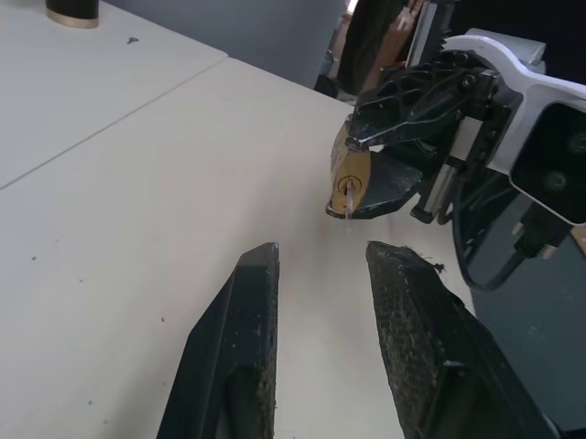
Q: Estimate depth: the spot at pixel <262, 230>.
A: 308 mm.
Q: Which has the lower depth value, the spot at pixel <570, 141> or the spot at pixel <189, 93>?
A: The spot at pixel <570, 141>.
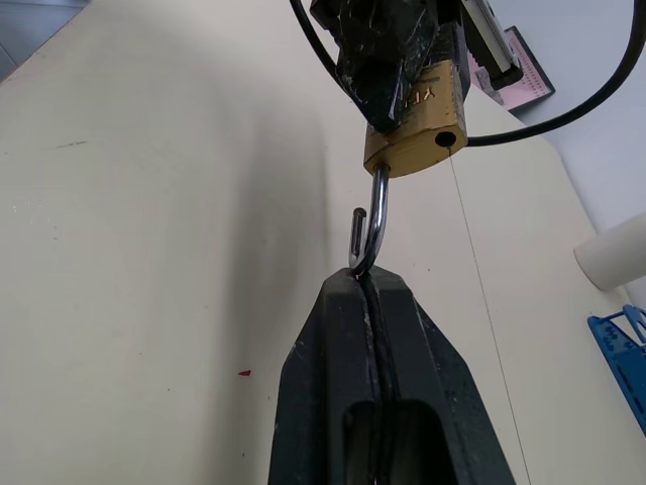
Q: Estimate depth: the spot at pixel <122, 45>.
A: 270 mm.
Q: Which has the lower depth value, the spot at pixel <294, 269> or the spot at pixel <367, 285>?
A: The spot at pixel <367, 285>.
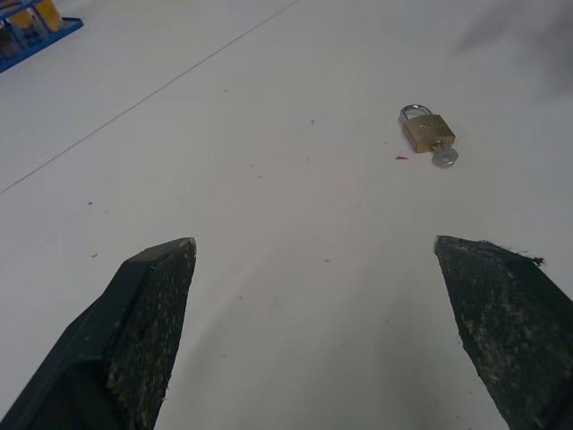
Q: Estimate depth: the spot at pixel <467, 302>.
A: 84 mm.
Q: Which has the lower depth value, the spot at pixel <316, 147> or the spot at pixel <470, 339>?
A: The spot at pixel <470, 339>.
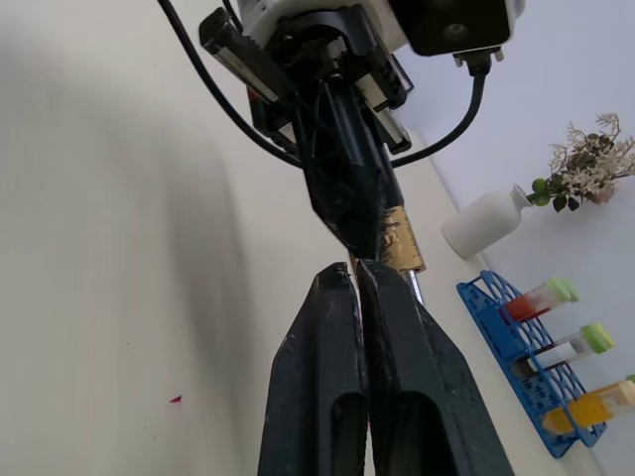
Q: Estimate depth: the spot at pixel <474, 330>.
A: 564 mm.
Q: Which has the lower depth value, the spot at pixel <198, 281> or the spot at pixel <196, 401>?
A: The spot at pixel <196, 401>.
